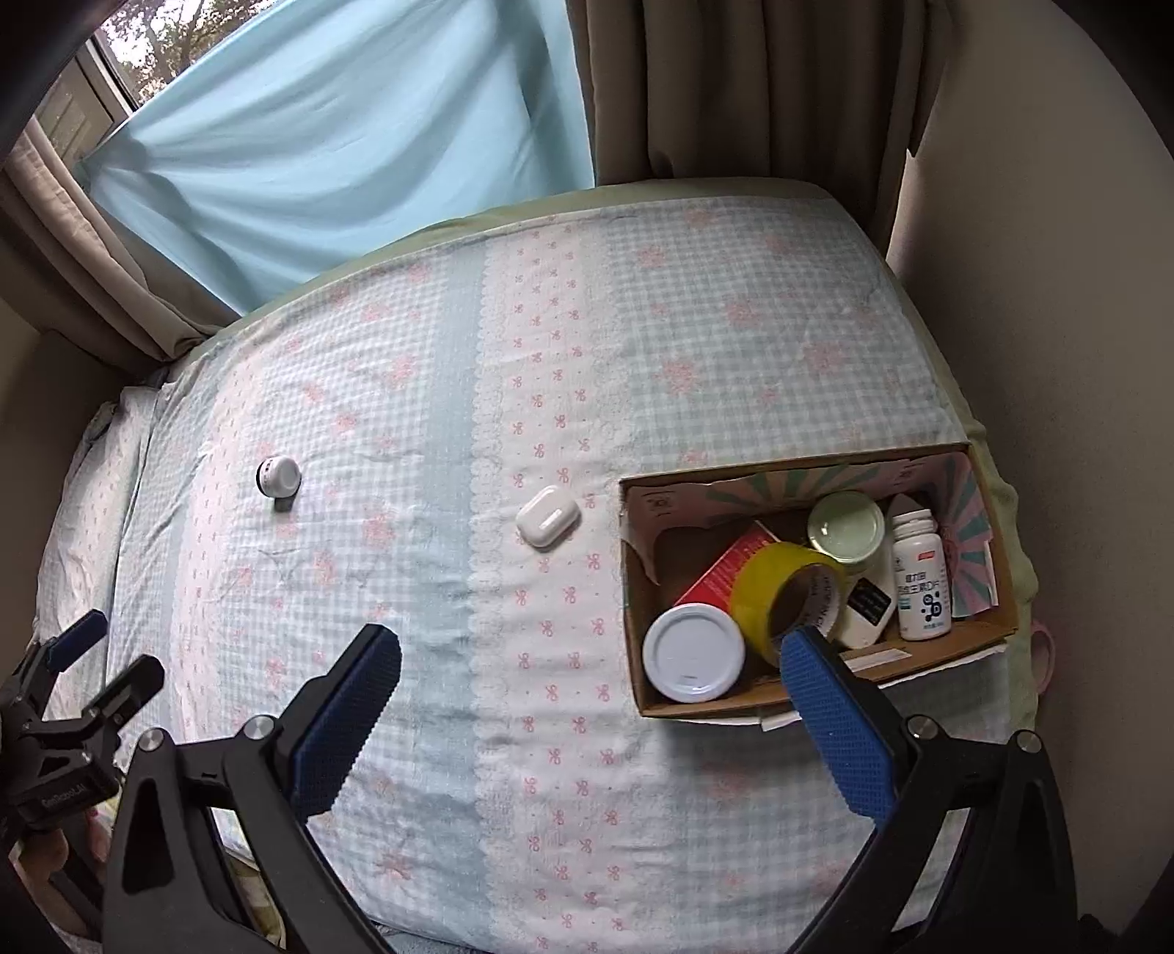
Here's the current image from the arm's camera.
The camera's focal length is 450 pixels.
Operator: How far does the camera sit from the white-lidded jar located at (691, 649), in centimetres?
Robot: Approximately 27.3 cm
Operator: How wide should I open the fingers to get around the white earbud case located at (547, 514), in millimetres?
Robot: Approximately 60 mm
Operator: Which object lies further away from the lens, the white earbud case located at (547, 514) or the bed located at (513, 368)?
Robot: The bed
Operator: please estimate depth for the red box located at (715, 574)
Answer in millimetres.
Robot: Approximately 335 mm
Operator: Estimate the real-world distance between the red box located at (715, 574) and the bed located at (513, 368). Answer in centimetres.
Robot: Approximately 31.4 cm
